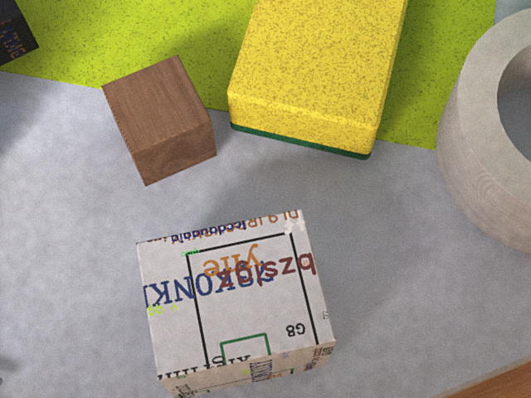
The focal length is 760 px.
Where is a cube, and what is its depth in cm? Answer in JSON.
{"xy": [161, 119], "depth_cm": 34.8}
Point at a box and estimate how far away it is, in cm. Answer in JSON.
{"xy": [235, 304], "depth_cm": 29.5}
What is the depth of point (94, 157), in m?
0.385
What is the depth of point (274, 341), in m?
0.289
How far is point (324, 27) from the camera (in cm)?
36.9
